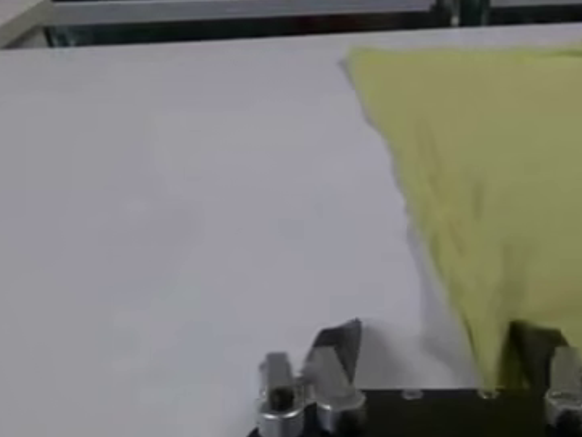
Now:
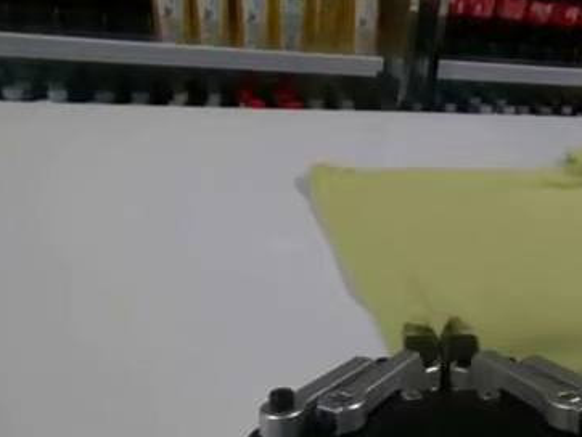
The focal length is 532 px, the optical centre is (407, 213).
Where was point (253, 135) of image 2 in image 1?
[283, 60]
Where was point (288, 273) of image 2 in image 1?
[296, 169]
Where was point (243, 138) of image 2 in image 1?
[274, 63]
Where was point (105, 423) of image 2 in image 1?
[122, 279]
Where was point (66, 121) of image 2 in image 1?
[121, 60]
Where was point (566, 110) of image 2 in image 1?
out of view
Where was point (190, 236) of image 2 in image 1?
[213, 143]
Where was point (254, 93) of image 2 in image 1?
hidden
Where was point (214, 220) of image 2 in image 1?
[237, 130]
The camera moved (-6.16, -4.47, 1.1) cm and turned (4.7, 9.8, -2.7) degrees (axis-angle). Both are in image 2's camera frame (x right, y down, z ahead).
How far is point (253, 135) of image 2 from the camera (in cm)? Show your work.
Same point in image 1: (283, 60)
Lens distortion: small
Corrected for the turn = (283, 60) rotated by (-4.7, -9.8, 2.7) degrees = (193, 91)
Shift in x = 193 - 253 = -60 px
Pixels from centre = 193 - 407 = -214 px
Depth = (focal length * move right - pixels from centre * move ahead) / shift = (532 * (-6.16) - (-214) * 1.1) / (-60) = (-3277.12 - (-235.4)) / (-60) = -3041.72 / (-60) = 50.7 cm
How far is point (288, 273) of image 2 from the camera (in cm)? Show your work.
Same point in image 1: (296, 169)
Lens distortion: small
Corrected for the turn = (296, 169) rotated by (-4.7, -9.8, 2.7) degrees = (198, 204)
Shift in x = 198 - 288 = -90 px
Pixels from centre = 198 - 407 = -209 px
Depth = (focal length * move right - pixels from centre * move ahead) / shift = (532 * (-6.16) - (-209) * 1.1) / (-90) = (-3277.12 - (-229.9)) / (-90) = -3047.22 / (-90) = 33.9 cm
